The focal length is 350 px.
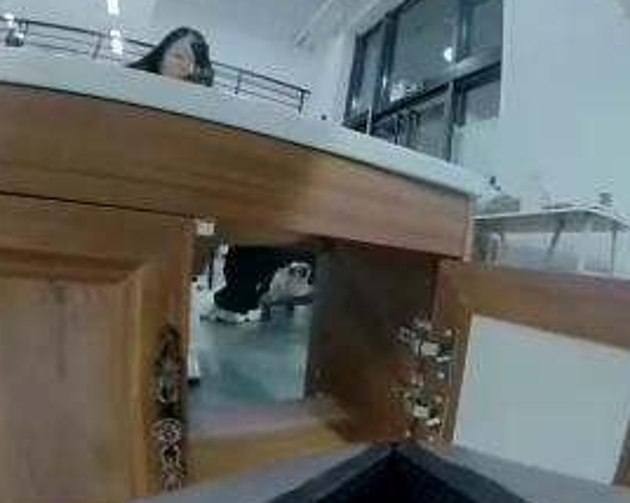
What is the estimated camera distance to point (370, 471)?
0.088m

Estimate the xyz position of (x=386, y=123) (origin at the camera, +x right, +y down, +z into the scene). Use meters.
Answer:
(0.999, -1.880, 4.940)

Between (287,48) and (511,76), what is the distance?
4.365m

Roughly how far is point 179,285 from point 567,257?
2.362 meters

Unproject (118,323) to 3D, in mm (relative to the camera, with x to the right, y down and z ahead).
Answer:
(-142, 50, 245)

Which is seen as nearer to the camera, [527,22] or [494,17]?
[527,22]

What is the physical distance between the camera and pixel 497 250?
2.476m

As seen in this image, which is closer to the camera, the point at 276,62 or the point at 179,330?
the point at 179,330

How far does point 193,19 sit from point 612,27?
5.682 meters

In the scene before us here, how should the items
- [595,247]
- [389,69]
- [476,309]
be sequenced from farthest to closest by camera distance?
[389,69]
[595,247]
[476,309]

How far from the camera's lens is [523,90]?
2.603 m

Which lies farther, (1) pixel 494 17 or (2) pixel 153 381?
(1) pixel 494 17

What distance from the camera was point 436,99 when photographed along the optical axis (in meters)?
4.037

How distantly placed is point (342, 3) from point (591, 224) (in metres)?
5.501

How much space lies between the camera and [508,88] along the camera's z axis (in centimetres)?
273.5

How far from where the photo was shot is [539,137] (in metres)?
2.432

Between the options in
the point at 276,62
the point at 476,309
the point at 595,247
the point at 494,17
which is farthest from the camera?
the point at 276,62

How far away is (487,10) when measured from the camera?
11.036 feet

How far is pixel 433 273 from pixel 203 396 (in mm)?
644

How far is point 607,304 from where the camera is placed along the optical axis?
20.6 cm

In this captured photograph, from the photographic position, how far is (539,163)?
7.919ft

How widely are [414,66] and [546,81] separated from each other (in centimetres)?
241.5

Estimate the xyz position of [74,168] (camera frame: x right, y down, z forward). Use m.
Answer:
(-0.166, -0.057, 0.227)
